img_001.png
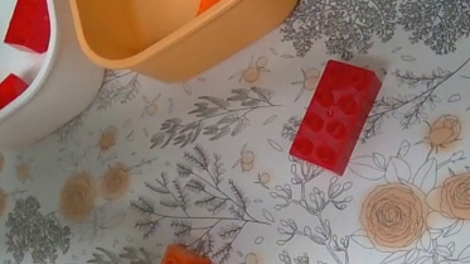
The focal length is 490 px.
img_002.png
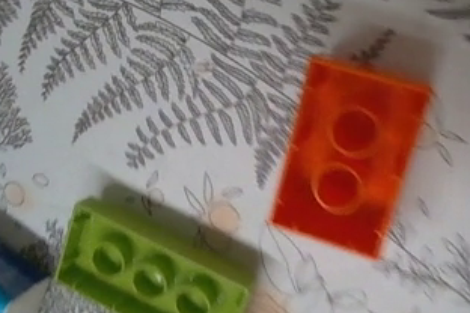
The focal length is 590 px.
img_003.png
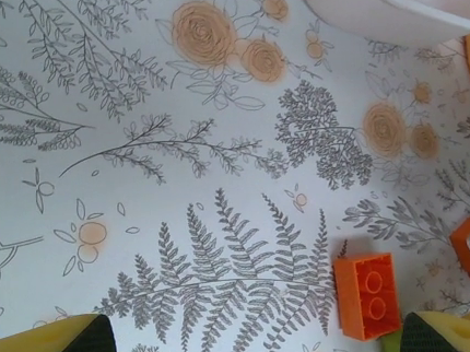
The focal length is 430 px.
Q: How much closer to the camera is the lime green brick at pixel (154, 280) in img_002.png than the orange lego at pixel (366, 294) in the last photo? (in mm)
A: 64
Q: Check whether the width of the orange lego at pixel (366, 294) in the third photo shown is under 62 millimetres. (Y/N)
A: Y
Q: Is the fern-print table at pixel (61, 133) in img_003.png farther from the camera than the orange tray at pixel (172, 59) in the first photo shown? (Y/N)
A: N
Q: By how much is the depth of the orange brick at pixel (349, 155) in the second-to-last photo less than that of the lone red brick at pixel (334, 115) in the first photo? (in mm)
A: 143
